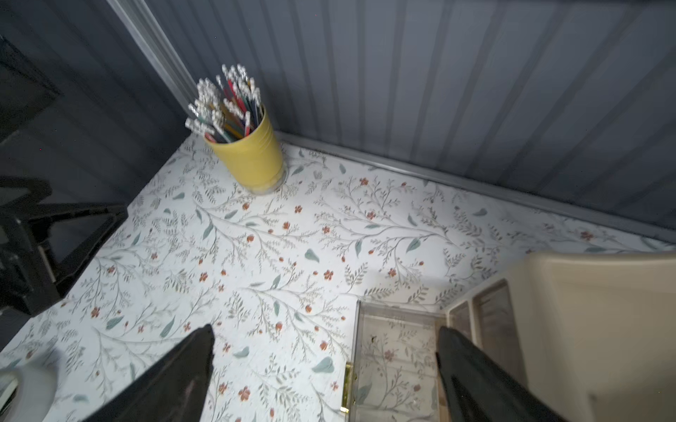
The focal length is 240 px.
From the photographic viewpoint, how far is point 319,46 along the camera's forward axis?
15.62 inches

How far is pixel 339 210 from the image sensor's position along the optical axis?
46.7cm

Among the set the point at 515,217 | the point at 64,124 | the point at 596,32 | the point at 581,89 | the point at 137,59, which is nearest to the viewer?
the point at 596,32

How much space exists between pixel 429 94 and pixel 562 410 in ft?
1.240

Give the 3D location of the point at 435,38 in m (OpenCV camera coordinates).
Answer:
(0.146, -0.213, 0.318)

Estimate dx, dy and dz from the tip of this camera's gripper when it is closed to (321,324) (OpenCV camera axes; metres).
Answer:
(-0.010, 0.122, 0.278)

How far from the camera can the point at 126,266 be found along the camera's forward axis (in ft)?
1.542

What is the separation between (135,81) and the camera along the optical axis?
0.515 m

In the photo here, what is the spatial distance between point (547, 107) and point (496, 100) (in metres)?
0.063

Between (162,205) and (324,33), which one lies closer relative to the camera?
(324,33)

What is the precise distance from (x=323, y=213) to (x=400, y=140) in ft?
0.688

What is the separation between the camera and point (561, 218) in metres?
0.399

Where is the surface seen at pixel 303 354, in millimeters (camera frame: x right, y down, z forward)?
(-37, 207, 357)

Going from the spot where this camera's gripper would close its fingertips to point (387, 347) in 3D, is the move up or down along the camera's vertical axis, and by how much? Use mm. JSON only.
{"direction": "down", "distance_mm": 141}

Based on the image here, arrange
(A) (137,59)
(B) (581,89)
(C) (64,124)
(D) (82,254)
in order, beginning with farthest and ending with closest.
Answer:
(A) (137,59)
(C) (64,124)
(B) (581,89)
(D) (82,254)

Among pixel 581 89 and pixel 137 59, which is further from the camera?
pixel 137 59

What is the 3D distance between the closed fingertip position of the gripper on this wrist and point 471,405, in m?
0.052

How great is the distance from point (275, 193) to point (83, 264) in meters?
0.352

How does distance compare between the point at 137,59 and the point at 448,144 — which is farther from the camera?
the point at 137,59

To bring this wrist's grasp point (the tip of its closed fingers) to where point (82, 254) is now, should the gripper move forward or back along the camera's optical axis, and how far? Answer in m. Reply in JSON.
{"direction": "forward", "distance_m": 0.070}

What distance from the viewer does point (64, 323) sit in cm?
43.0

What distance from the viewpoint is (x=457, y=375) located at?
8.8 cm

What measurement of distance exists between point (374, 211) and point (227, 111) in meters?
0.301

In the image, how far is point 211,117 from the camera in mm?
379

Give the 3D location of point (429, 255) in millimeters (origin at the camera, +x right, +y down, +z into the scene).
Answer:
(172, 77, 401)

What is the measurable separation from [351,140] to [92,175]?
559 millimetres

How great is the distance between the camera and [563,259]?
0.132 metres
